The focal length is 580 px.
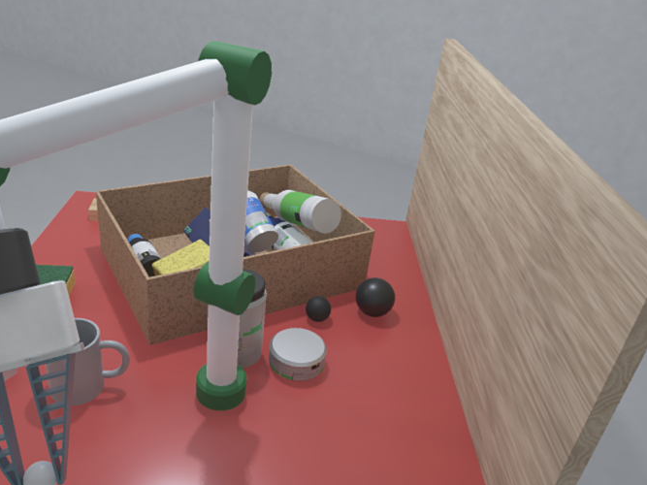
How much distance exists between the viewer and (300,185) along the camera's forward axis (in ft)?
3.900

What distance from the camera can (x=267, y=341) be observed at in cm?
90.3

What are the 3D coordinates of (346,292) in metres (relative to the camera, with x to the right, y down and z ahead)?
(0.041, 0.090, 1.045)

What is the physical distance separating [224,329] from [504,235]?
370 mm

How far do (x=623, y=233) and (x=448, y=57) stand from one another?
2.246 feet

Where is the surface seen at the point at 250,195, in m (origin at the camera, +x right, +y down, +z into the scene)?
(-0.129, -0.083, 1.021)

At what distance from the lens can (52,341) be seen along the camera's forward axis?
1.544 feet

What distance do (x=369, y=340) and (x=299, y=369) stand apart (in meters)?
0.159

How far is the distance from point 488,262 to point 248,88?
411mm

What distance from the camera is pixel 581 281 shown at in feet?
1.795

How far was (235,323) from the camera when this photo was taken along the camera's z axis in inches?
28.32

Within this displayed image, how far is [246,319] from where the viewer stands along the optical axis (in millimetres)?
794

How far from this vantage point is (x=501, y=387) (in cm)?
70.4

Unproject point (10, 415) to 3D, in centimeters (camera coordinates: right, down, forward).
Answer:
(-26.9, 14.9, 48.4)

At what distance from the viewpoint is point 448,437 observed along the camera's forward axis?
2.567 ft

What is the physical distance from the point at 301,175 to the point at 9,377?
645 mm

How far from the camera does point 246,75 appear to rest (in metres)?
0.547
